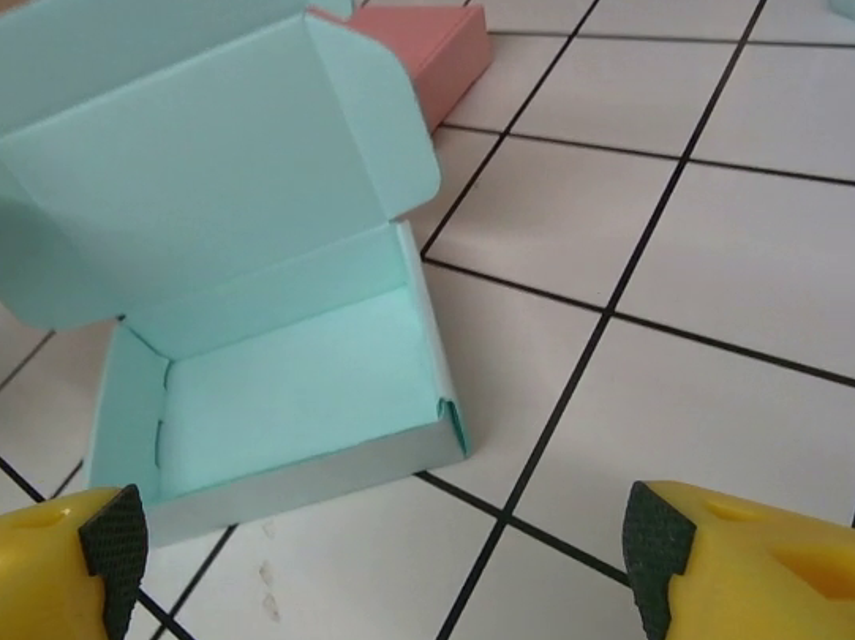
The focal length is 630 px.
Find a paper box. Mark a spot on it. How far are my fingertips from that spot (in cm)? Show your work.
Where the fingertips would meet: pixel (383, 518), depth ≈ 9.3 cm
Paper box: pixel (206, 154), depth ≈ 24.8 cm
Ahead = object depth - fingertip depth = 24.8 - 9.3 = 15.5 cm
Right of the fingertips ≈ -6.7 cm
Down from the fingertips ≈ -8.8 cm
Total distance = sqrt(ahead^2 + right^2 + down^2) = sqrt(15.5^2 + (-6.7)^2 + (-8.8)^2) = 19.0 cm
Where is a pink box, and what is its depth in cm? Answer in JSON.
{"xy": [441, 43], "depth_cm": 36.9}
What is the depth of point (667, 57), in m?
0.363
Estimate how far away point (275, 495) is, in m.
0.252
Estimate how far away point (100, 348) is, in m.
0.365
